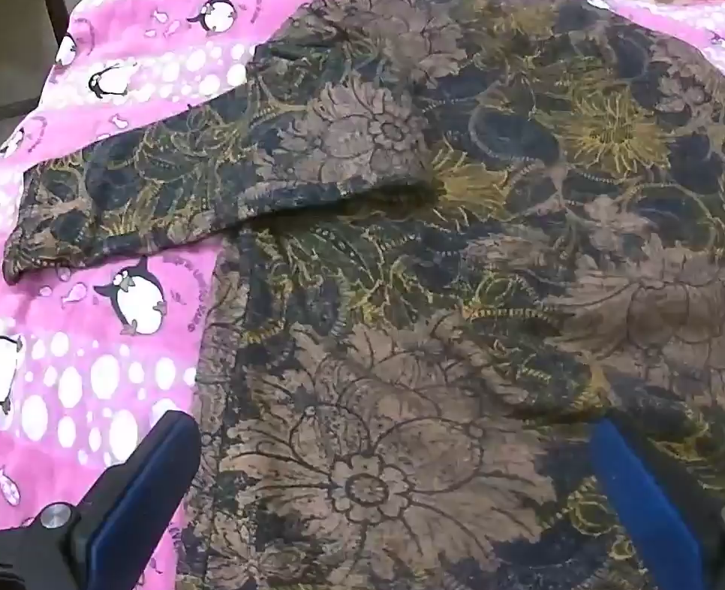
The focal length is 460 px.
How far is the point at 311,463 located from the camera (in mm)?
182

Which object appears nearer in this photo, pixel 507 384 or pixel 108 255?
pixel 507 384

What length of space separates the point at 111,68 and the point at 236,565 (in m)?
0.42

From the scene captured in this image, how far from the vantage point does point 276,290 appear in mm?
231

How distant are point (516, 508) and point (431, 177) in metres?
0.18

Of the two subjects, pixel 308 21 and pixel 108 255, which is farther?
pixel 308 21

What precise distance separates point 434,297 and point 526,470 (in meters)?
0.09

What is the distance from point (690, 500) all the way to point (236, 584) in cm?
16.0

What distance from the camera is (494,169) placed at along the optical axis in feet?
0.89

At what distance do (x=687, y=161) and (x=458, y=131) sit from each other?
0.577 feet

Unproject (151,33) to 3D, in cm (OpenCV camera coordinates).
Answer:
(-20.6, -24.5, 35.6)

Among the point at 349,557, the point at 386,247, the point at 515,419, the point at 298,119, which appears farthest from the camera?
the point at 298,119

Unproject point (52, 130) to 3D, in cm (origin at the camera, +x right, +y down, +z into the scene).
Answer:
(-27.2, -13.8, 31.5)

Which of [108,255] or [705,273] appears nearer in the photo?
[705,273]

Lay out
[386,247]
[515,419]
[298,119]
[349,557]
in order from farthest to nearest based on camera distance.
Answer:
[298,119] > [386,247] > [515,419] > [349,557]

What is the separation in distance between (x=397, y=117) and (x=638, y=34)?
0.843 feet

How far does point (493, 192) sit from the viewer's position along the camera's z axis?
26.0 centimetres

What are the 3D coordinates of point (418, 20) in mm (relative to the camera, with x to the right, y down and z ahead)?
(42, -218, 320)

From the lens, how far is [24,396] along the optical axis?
19.9 centimetres

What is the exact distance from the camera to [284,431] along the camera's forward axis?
0.19 m

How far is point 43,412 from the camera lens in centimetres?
19.7

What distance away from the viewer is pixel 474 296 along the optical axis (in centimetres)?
21.8

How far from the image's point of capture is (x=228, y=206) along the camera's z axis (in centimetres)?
24.9
